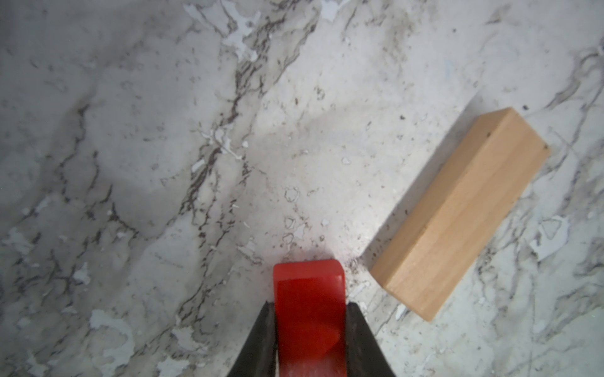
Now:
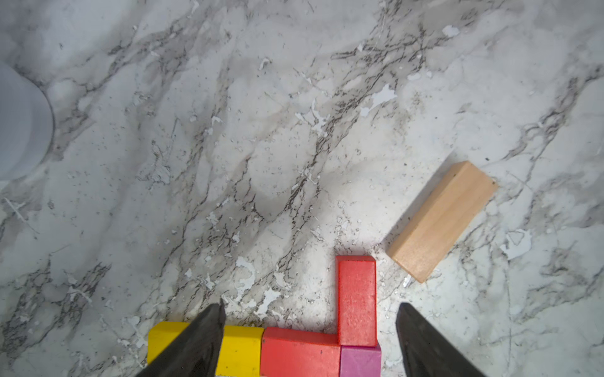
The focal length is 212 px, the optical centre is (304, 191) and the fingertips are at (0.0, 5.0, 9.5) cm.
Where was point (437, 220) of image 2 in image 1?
[457, 216]
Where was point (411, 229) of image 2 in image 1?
[414, 233]
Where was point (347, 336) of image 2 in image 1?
out of view
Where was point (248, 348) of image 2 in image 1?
out of view
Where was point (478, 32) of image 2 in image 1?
out of view
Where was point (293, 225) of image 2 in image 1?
[201, 240]
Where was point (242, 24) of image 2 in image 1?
out of view
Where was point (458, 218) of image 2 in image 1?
[490, 210]
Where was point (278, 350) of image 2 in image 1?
out of view
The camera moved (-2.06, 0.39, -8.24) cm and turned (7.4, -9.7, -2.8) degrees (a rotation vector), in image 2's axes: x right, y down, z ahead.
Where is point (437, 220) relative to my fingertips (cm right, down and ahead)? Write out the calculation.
Same point in image 1: (457, 216)
Lens distortion: small
With the camera's turn undone = (457, 216) rotated by (-7.4, 9.7, 2.8) degrees = (523, 261)
Parallax in x = 523 - 437 = 86 px
Pixels from centre = 523 - 304 = 219 px
Depth = (focal length × move right - pixels from centre × move ahead) / parallax = (212 × (-2.06) - 219 × (-8.24)) / 86 = (-436.72 - (-1804.56)) / 86 = 1367.84 / 86 = 15.9 cm
Right of the camera ≈ 10.0 cm
Down from the camera ≈ 2.0 cm
From the fingertips = (right, down, depth) - fingertips = (10.0, 2.0, 15.9) - (0.0, 5.0, 9.5) = (10.0, -3.0, 6.4) cm
Between the fingers? no
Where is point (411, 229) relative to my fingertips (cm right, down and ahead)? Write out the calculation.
Same point in image 1: (414, 233)
Lens distortion: small
With the camera's turn undone = (414, 233) rotated by (-7.4, 9.7, 2.8) degrees = (467, 276)
Parallax in x = 467 - 411 = 56 px
Pixels from centre = 467 - 304 = 163 px
Depth = (focal length × move right - pixels from centre × move ahead) / parallax = (212 × (-2.06) - 163 × (-8.24)) / 56 = (-436.72 - (-1343.12)) / 56 = 906.4 / 56 = 16.2 cm
Right of the camera ≈ 8.2 cm
Down from the camera ≈ 2.6 cm
From the fingertips = (right, down, depth) - fingertips = (8.2, 2.6, 16.2) - (0.0, 5.0, 9.5) = (8.2, -2.4, 6.7) cm
Between the fingers? no
